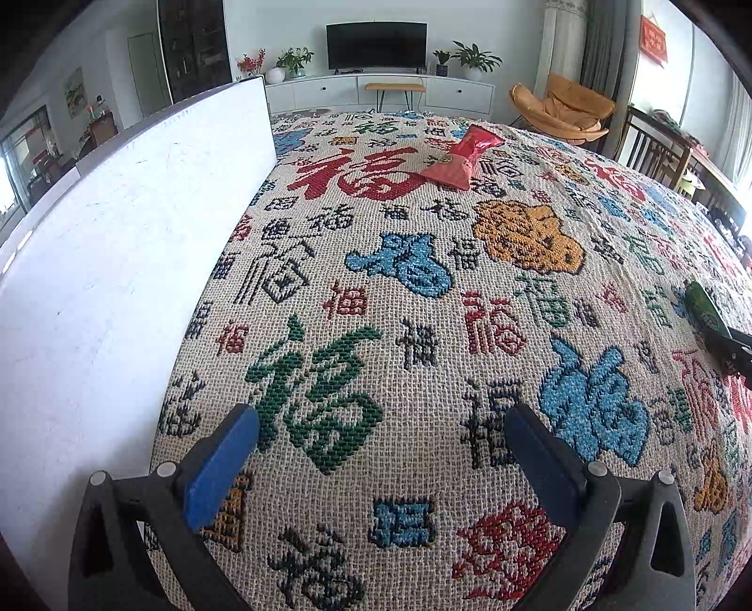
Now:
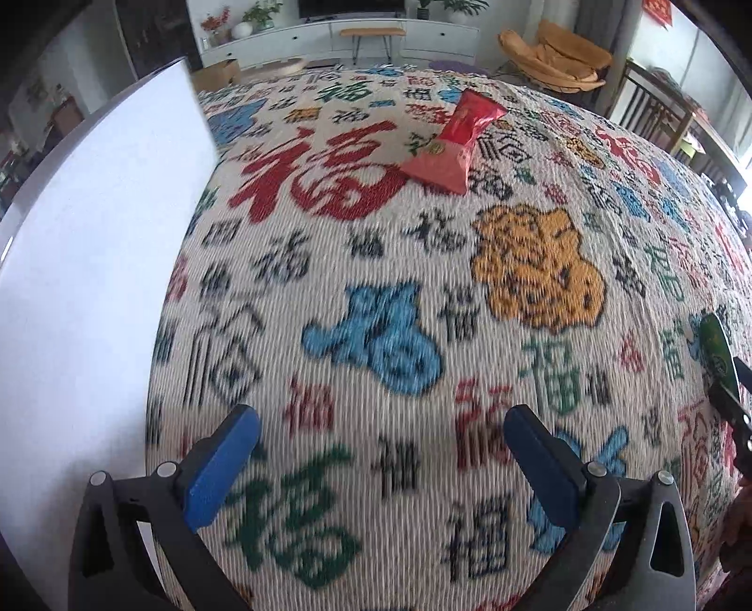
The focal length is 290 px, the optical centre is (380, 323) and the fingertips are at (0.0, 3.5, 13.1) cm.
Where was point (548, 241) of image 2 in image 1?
[534, 221]
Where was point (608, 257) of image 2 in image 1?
[587, 236]
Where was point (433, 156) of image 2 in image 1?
[444, 164]
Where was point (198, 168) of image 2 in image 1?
[263, 162]
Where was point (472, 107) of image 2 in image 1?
[475, 134]
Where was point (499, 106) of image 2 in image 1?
[498, 137]
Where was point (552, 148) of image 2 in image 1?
[541, 169]
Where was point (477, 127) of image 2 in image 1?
[478, 147]
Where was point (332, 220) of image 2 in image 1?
[369, 199]
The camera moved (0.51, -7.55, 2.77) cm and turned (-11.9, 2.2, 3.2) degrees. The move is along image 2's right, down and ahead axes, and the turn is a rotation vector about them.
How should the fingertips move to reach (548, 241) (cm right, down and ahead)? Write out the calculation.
Match in image 1: (534, 221)
Lens distortion: too large to triangulate
Estimated depth: about 15.1 cm
Right of the camera: about 10.3 cm
Down from the camera: about -5.1 cm
From the fingertips = (right, down, depth) - fingertips = (10.3, -5.1, 15.1) - (0.0, 3.5, 13.1) = (10.3, -8.6, 2.0) cm
Between the fingers? no
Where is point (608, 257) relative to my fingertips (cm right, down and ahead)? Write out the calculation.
Match in image 1: (587, 236)
Lens distortion: too large to triangulate
Estimated depth: about 15.0 cm
Right of the camera: about 15.7 cm
Down from the camera: about -4.6 cm
From the fingertips = (right, down, depth) - fingertips = (15.7, -4.6, 15.0) - (0.0, 3.5, 13.1) = (15.7, -8.1, 1.9) cm
Between the fingers? no
